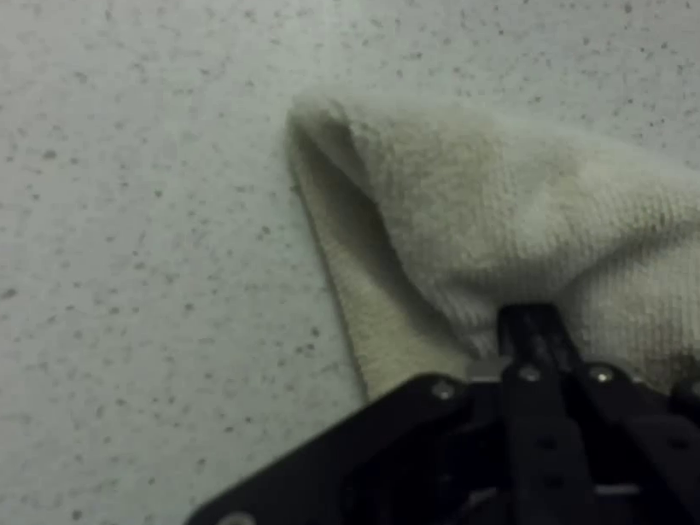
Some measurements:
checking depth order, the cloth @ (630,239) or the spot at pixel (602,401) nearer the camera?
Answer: The spot at pixel (602,401)
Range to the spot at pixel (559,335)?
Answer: 143 mm
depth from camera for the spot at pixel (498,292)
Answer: 151 mm
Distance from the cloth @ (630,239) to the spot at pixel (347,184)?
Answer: 71 mm
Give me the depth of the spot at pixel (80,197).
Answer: 161 mm
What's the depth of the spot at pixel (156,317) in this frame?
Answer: 163 mm
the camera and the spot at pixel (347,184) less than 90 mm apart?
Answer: No
